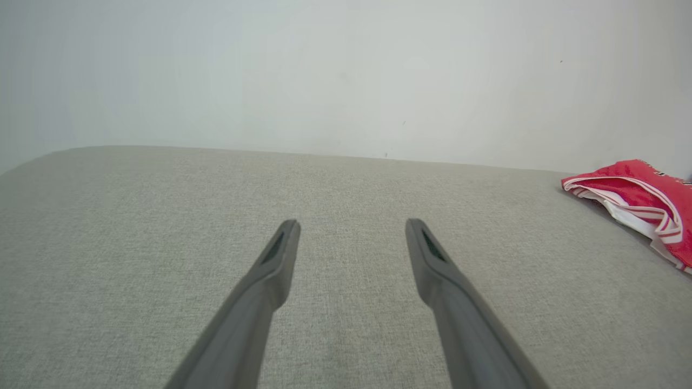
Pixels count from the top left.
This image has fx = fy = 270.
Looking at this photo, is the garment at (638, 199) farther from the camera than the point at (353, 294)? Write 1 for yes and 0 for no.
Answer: 1
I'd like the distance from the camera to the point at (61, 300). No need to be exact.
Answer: 16 cm
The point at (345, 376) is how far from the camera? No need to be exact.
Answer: 15 cm
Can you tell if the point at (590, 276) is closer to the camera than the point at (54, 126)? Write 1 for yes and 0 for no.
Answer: 1
